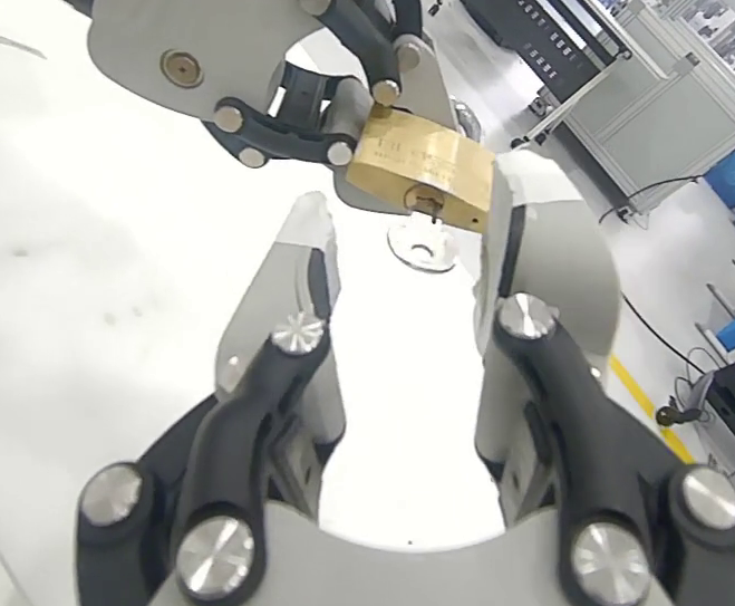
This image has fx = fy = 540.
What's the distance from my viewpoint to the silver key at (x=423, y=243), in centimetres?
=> 55.3cm
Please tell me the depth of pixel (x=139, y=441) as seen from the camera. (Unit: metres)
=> 0.318m
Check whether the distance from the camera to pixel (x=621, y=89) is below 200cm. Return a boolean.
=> false
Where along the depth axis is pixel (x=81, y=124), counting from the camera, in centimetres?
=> 38.5cm
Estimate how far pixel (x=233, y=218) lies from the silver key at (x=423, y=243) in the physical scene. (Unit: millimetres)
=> 209mm
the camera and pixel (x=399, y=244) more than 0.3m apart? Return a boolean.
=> true
